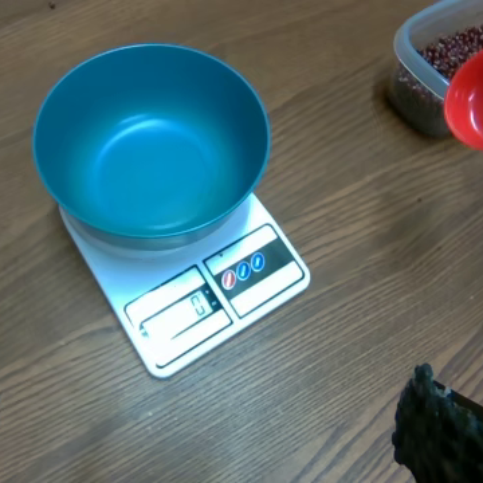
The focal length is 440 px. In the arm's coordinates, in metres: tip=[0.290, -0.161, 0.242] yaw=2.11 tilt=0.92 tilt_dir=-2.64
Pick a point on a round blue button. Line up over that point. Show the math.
Round blue button: pixel (243, 269)
Going straight down, the gripper lands at: (181, 439)
Offset right in the picture ≈ 0.047 m
Offset up in the picture ≈ 0.127 m
Picture right, in the arm's axes = (cos(yaw), sin(yaw)) = (cos(2.11), sin(2.11)) = (-0.513, 0.858)
Picture up, in the arm's axes = (-sin(yaw), cos(yaw)) = (-0.858, -0.513)
Move = offset right × picture right + offset up × picture up = 0.047 × (-0.513, 0.858) + 0.127 × (-0.858, -0.513) = (-0.133, -0.025) m
New position = tip + move = (0.290, -0.161) + (-0.133, -0.025) = (0.157, -0.186) m
Length of the move = √((-0.133)² + (-0.025)²) = 0.135 m
Lined up to begin with (within 0.02 m)? 0.135 ≥ 0.02, so no
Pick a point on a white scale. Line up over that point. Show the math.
White scale: pixel (192, 293)
Going straight down, the gripper lands at: (181, 439)
Offset right in the picture ≈ 0.006 m
Offset up in the picture ≈ 0.105 m
Picture right, in the arm's axes = (cos(yaw), sin(yaw)) = (cos(2.11), sin(2.11)) = (-0.513, 0.858)
Picture up, in the arm's axes = (-sin(yaw), cos(yaw)) = (-0.858, -0.513)
Move = offset right × picture right + offset up × picture up = 0.006 × (-0.513, 0.858) + 0.105 × (-0.858, -0.513) = (-0.093, -0.049) m
New position = tip + move = (0.290, -0.161) + (-0.093, -0.049) = (0.197, -0.210) m
Length of the move = √((-0.093)² + (-0.049)²) = 0.105 m
Lined up to begin with (within 0.02 m)? 0.105 ≥ 0.02, so no
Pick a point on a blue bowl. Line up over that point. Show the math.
Blue bowl: pixel (153, 134)
Going straight down, the gripper lands at: (181, 439)
Offset right in the picture ≈ -0.031 m
Offset up in the picture ≈ 0.240 m
Picture right, in the arm's axes = (cos(yaw), sin(yaw)) = (cos(2.11), sin(2.11)) = (-0.513, 0.858)
Picture up, in the arm's axes = (-sin(yaw), cos(yaw)) = (-0.858, -0.513)
Move = offset right × picture right + offset up × picture up = -0.031 × (-0.513, 0.858) + 0.240 × (-0.858, -0.513) = (-0.190, -0.150) m
New position = tip + move = (0.290, -0.161) + (-0.190, -0.150) = (0.100, -0.311) m
Length of the move = √((-0.190)² + (-0.150)²) = 0.242 m
Lined up to begin with (within 0.02 m)? 0.242 ≥ 0.02, so no
